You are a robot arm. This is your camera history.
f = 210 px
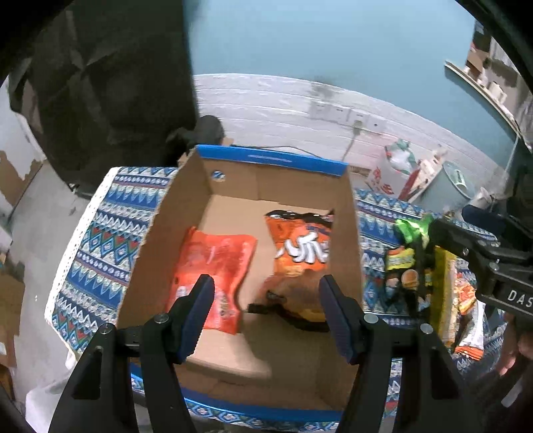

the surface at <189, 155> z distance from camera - 10.6 inches
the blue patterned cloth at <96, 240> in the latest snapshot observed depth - 12.0 inches
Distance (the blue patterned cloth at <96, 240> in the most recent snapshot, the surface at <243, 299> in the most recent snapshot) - 12.4 inches
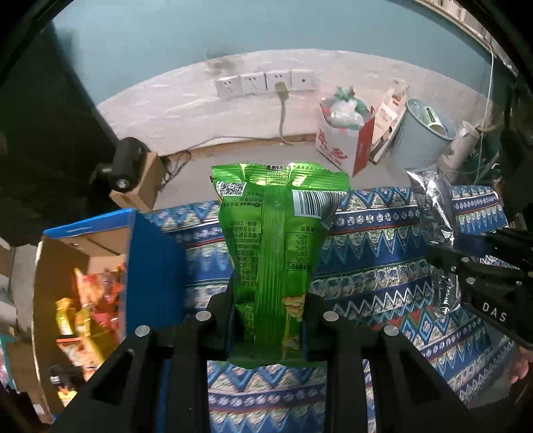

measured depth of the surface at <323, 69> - 20.9 inches
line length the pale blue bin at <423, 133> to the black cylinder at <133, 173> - 42.5 inches
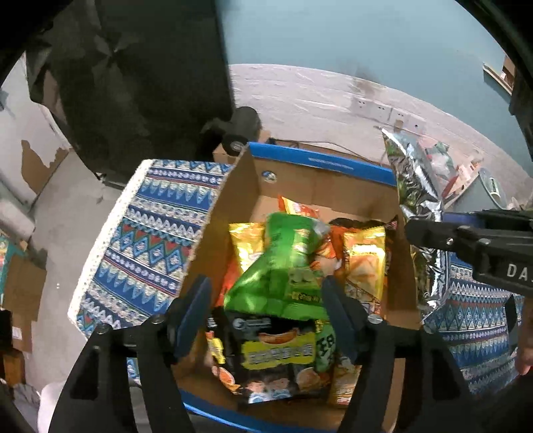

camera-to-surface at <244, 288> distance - 6.3 inches
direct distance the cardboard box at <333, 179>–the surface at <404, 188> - 6.1 inches
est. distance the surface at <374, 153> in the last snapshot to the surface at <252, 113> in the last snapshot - 23.1 inches
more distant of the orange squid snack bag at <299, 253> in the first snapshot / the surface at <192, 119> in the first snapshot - the surface at <192, 119> in the first snapshot
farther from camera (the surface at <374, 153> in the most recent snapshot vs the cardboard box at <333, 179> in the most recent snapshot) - the surface at <374, 153> in the most recent snapshot
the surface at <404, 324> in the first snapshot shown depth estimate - 9.9 inches
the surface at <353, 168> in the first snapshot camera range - 37.5 inches
